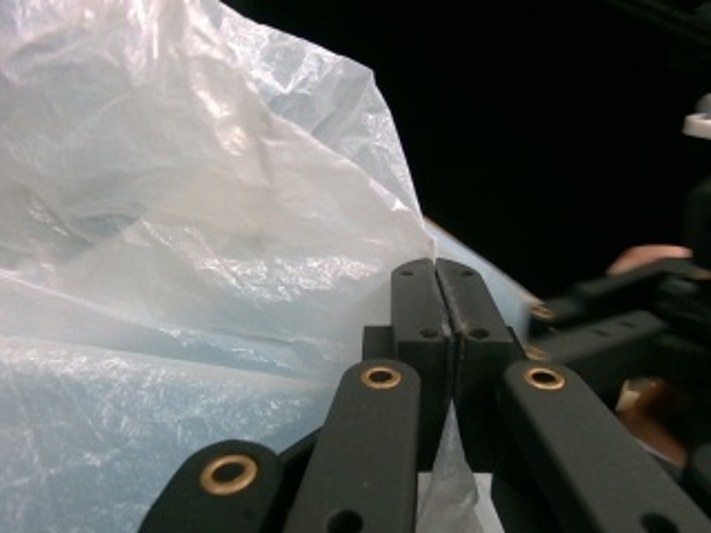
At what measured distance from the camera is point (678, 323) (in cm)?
13.4

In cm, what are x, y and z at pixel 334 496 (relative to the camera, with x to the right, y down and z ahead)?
(-0.2, 2.4, 5.1)

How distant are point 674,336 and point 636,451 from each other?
102 millimetres

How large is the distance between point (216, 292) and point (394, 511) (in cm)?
12.4

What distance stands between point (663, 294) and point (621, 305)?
0.055ft

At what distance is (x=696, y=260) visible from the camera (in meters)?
0.131

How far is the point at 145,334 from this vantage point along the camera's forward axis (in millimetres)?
163

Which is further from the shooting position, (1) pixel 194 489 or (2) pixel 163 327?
(2) pixel 163 327

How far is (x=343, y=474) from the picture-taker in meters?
0.055

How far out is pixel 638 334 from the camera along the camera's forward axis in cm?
13.5

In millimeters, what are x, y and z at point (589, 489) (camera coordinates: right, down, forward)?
(25, 24, 49)

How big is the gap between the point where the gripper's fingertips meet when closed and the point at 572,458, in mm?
61

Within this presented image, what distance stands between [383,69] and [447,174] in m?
0.420

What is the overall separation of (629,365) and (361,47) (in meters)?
1.693

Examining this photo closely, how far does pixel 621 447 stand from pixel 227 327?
130 mm

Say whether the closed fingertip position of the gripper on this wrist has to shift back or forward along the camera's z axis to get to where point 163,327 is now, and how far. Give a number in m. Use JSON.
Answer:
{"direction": "forward", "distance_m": 0.051}

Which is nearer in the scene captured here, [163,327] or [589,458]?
[589,458]

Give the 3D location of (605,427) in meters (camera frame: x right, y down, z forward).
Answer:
(0.031, 0.020, 0.058)

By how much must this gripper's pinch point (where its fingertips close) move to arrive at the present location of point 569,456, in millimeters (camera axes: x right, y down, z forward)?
(7, 14, -59)

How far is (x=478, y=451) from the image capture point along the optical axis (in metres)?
0.081

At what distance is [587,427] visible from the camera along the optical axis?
5.8 centimetres

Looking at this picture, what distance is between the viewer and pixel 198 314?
16.3 centimetres

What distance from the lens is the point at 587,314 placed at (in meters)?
0.160
